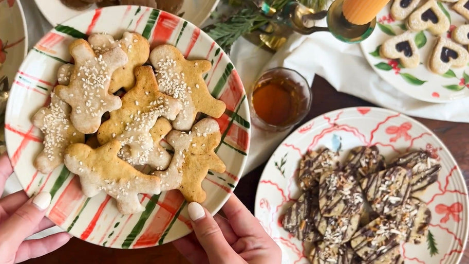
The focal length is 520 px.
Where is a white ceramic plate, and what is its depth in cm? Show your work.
Location: (68, 187)
Edge pixels: (98, 243), (149, 9)
Size in the image = sqrt((149 - 98)^2 + (243 - 9)^2) = 239 px
True size: about 20.9 cm
Depth = focal length * true size / size in the image = 520 * 20.9 / 239 = 45.5 cm
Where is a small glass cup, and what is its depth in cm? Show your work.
Location: (279, 100)
Edge pixels: (258, 126), (300, 73)
Size in the image = sqrt((300 - 258)^2 + (126 - 73)^2) = 68 px
True size: about 7.2 cm
Depth = focal length * true size / size in the image = 520 * 7.2 / 68 = 55.1 cm
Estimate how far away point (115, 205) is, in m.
0.468
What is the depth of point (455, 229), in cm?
57.3
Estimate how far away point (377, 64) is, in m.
0.549
